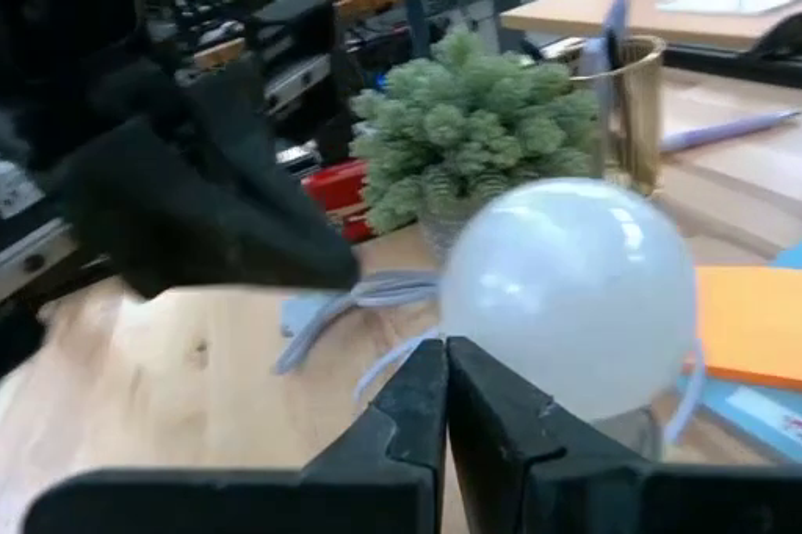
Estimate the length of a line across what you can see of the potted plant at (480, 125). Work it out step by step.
Real size ≈ 13.8 cm
Edges: (363, 192), (569, 76)
Size in the image = √((569 - 363)² + (192 - 76)²) = 236 px
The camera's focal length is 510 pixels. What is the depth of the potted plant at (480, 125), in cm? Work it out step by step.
Depth = focal length · real size / size in the image = 510 · 13.8 / 236 = 29.8 cm
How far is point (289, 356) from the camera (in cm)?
34.3
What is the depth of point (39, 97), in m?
0.149
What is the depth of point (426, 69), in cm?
29.3
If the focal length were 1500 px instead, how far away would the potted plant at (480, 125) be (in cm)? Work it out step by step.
Depth = focal length · real size / size in the image = 1500 · 13.8 / 236 = 87.7 cm
